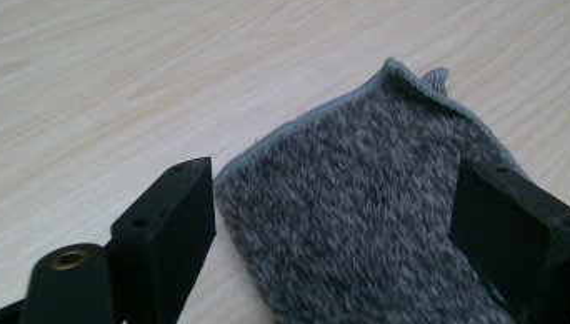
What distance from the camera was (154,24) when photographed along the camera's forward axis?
217 mm

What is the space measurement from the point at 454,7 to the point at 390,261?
0.171 metres

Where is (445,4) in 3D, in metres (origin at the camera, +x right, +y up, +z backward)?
(0.102, 0.100, -0.224)

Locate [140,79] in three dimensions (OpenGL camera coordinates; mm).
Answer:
(-77, 45, -198)

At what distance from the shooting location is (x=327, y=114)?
17.9cm

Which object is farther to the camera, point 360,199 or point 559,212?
point 360,199

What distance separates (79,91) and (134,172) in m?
0.061

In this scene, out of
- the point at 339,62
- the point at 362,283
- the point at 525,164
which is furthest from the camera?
the point at 339,62

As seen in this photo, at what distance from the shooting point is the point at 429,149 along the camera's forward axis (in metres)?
0.167

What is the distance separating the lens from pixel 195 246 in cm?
8.8

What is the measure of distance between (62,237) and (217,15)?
14.6 centimetres

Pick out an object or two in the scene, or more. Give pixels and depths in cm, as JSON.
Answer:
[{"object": "towel", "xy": [367, 214], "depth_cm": 15.3}]

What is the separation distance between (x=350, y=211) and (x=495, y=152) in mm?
78

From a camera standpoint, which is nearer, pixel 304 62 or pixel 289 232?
pixel 289 232

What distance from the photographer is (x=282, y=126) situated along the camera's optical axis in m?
0.177

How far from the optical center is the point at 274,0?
0.226m

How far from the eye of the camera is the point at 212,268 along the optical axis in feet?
0.499

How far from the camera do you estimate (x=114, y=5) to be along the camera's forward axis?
0.225 meters
